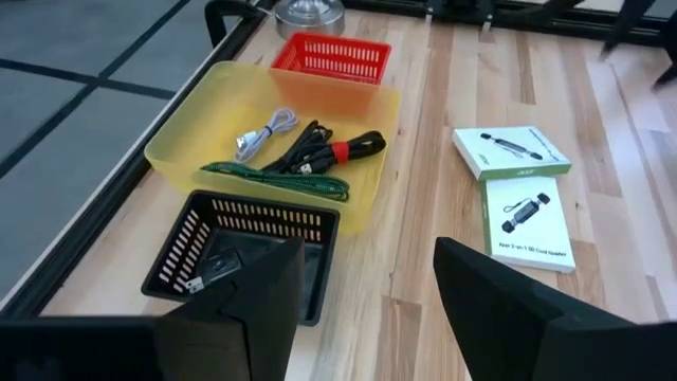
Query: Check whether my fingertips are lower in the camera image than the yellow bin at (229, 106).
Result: Yes
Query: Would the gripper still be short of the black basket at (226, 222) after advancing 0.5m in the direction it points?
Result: No
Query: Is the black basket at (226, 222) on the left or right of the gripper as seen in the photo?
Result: Left
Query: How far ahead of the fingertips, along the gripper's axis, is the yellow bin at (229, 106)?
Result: Roughly 15.8in
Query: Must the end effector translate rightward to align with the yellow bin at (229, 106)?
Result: No
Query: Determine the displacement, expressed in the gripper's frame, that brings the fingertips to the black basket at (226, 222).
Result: 5.2in left, 3.9in down, 9.3in forward
